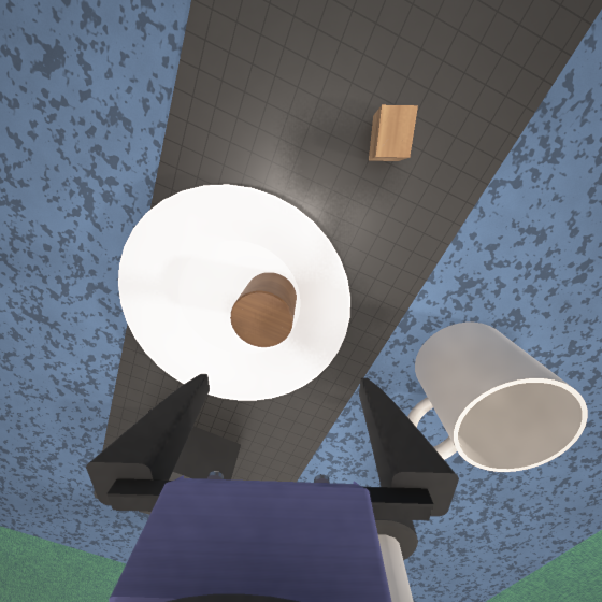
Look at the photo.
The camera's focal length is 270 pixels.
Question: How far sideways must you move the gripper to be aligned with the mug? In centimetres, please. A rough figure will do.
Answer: Right by 18cm

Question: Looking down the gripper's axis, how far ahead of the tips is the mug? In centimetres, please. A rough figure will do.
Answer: Approx. 6cm

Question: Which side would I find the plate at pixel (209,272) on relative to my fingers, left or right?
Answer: Left

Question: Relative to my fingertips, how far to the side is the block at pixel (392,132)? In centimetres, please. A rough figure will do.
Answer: Right by 6cm

